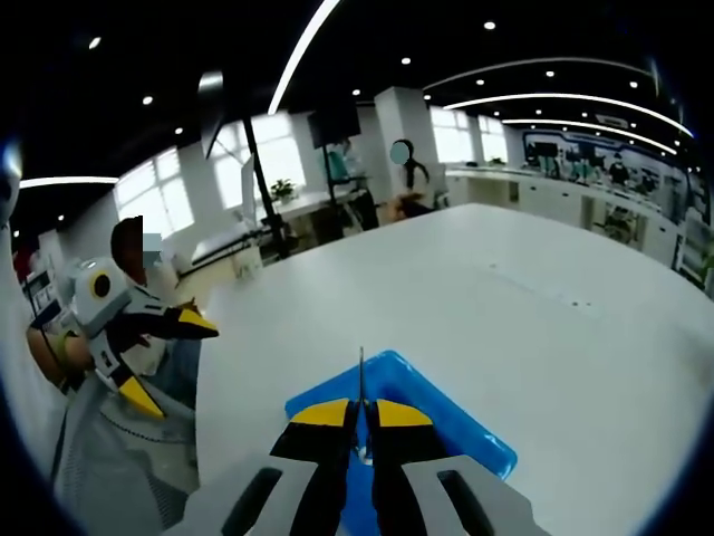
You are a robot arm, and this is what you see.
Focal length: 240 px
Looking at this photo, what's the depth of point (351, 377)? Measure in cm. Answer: 21.6
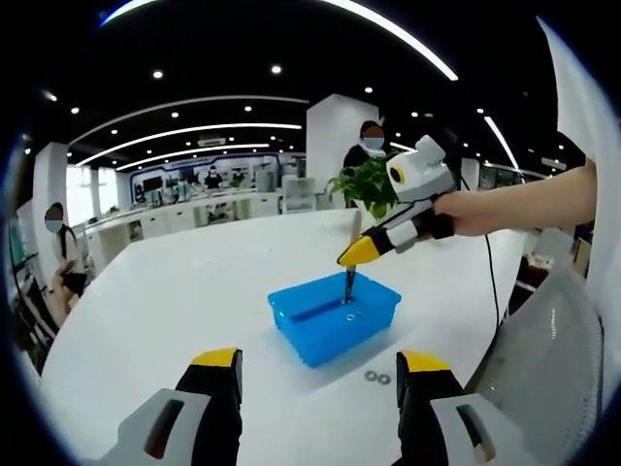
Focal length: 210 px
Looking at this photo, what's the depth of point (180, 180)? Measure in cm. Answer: 396.4
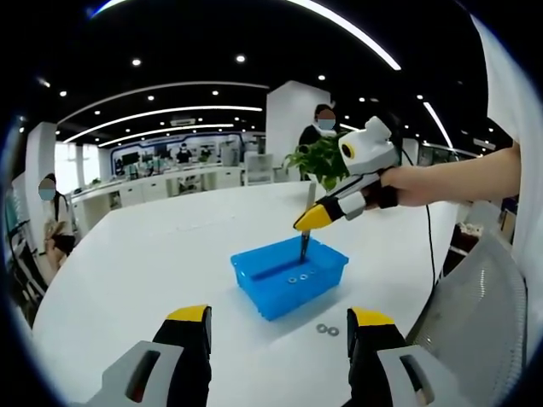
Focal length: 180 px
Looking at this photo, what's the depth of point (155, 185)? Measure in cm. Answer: 220.9
